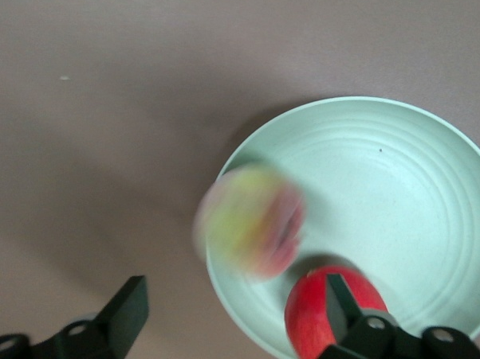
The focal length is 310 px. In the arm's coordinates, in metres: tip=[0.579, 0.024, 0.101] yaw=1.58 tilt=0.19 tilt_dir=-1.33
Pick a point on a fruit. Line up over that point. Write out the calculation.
Fruit: pixel (249, 217)
Going straight down, the gripper lands at: (254, 243)
Error right in the image ≈ -0.003 m
Error up in the image ≈ 0.019 m
Image right, in the arm's axes = (cos(yaw), sin(yaw)) = (cos(1.58), sin(1.58)) = (-0.009, 1.000)
Image up, in the arm's axes = (-sin(yaw), cos(yaw)) = (-1.000, -0.009)
Move = error right × image right + error up × image up = -0.003 × (-0.009, 1.000) + 0.019 × (-1.000, -0.009) = (-0.019, -0.003) m
New position = tip + move = (0.579, 0.024) + (-0.019, -0.003) = (0.560, 0.021) m
Length of the move = √((-0.019)² + (-0.003)²) = 0.019 m
Already lined up (within 0.02 m)? 0.019 < 0.02, so yes
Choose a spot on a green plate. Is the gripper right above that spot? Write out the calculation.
Green plate: pixel (408, 201)
Going straight down, the gripper lands at: (254, 243)
Error right in the image ≈ 0.112 m
Error up in the image ≈ 0.022 m
Image right, in the arm's axes = (cos(yaw), sin(yaw)) = (cos(1.58), sin(1.58)) = (-0.009, 1.000)
Image up, in the arm's axes = (-sin(yaw), cos(yaw)) = (-1.000, -0.009)
Move = error right × image right + error up × image up = 0.112 × (-0.009, 1.000) + 0.022 × (-1.000, -0.009) = (-0.023, 0.112) m
New position = tip + move = (0.579, 0.024) + (-0.023, 0.112) = (0.556, 0.136) m
Length of the move = √((-0.023)² + 0.112²) = 0.114 m
Lined up (within 0.02 m)? 0.114 ≥ 0.02, so no
